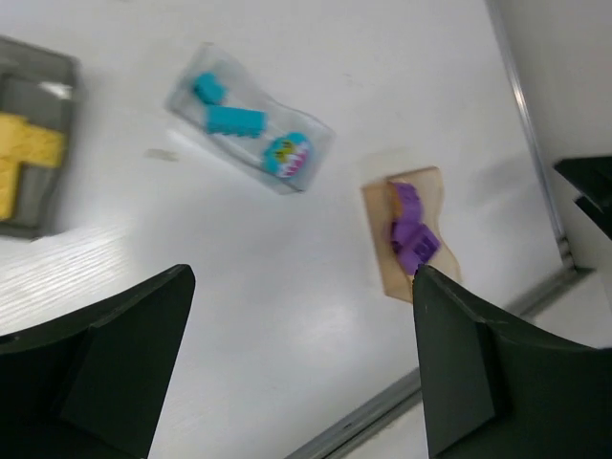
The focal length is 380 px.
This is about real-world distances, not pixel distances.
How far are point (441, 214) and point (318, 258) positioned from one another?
0.207m

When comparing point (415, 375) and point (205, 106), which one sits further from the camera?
point (415, 375)

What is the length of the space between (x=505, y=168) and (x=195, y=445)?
1.936 ft

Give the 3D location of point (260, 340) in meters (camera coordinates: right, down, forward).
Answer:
(-0.054, 0.127, 0.443)

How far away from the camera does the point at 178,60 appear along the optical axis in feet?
1.352

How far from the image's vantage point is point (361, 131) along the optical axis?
1.642 ft

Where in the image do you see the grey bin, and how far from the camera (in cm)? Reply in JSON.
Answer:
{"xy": [36, 89], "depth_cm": 36.1}

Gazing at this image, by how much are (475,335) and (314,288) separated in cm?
38.9

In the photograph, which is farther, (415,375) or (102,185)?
(415,375)

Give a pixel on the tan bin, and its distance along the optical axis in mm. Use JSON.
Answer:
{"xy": [380, 251], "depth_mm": 507}

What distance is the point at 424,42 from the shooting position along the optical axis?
543 mm

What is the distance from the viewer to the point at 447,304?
0.104 metres

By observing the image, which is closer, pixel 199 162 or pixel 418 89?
pixel 199 162

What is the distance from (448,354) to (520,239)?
1.966 feet

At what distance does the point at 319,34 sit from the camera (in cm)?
47.9

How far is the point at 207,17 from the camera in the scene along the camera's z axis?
0.425 meters

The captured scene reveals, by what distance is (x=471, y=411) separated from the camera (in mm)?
88

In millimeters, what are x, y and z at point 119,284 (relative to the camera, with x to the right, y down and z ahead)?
(-194, 53, 387)

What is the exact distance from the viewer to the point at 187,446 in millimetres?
410
